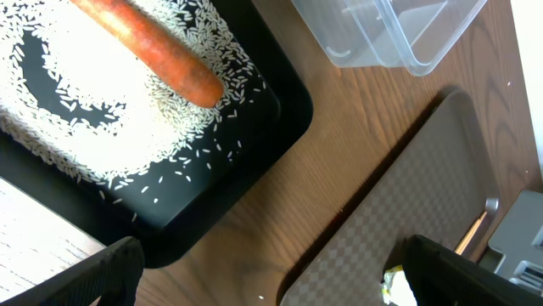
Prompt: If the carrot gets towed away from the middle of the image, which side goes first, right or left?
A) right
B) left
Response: B)

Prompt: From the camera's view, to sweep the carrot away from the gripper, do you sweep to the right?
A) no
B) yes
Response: A)

